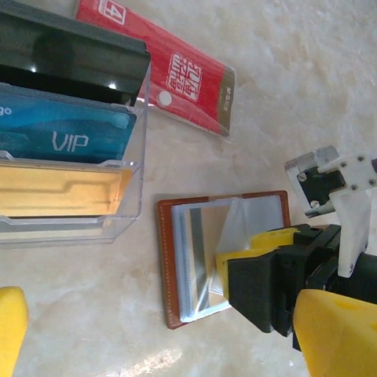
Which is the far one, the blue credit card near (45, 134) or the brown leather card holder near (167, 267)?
the brown leather card holder
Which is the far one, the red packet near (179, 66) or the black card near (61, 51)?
the red packet
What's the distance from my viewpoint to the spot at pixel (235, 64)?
33.4 cm
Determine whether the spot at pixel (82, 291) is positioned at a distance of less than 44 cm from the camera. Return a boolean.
true
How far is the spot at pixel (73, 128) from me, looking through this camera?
17.0 cm
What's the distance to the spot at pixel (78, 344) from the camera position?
20.5 cm
